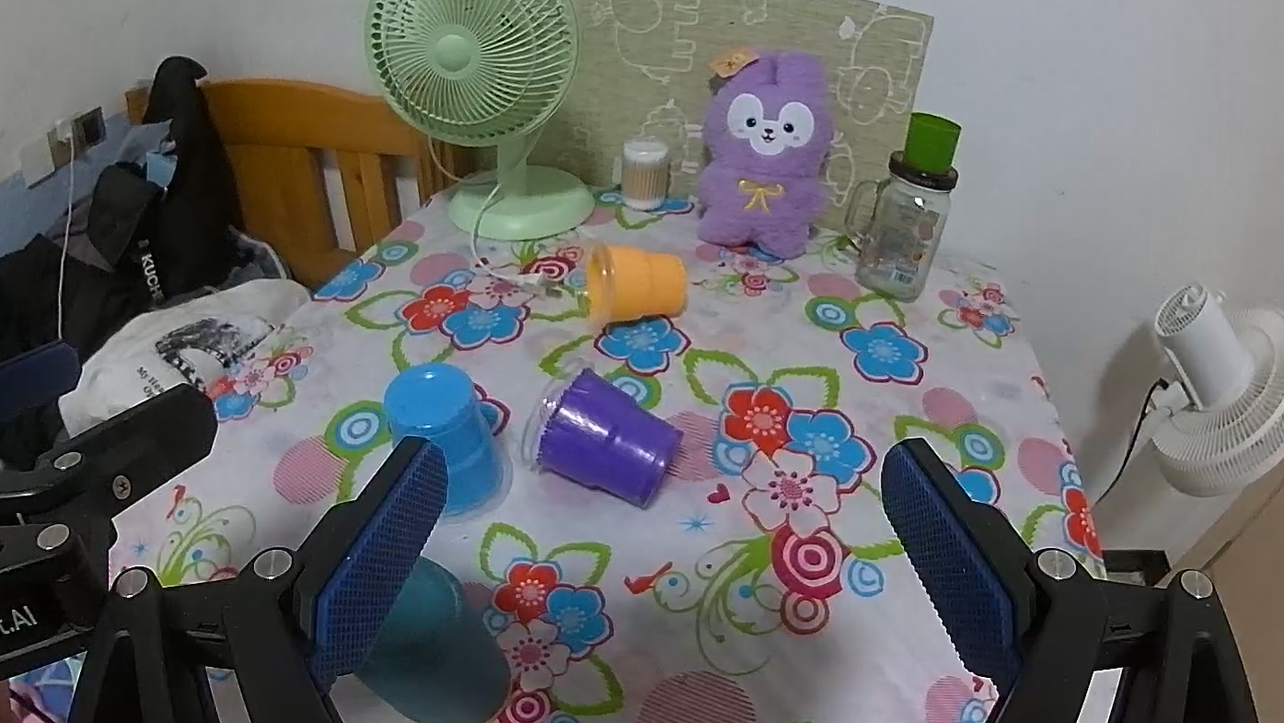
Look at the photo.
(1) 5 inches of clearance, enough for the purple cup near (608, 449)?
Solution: yes
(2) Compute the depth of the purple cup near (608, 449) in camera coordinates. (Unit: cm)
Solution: 31.4 centimeters
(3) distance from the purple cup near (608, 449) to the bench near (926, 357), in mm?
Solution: 326 millimeters
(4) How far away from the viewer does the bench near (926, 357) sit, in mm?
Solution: 485 millimeters
